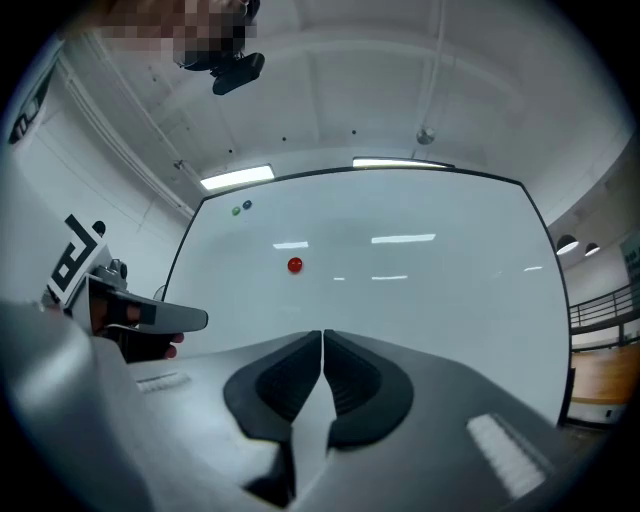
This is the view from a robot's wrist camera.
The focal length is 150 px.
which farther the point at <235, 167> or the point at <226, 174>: the point at <235, 167>
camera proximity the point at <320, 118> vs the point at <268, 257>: the point at <268, 257>
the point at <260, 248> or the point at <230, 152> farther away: the point at <230, 152>
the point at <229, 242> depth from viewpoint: 1.2 feet
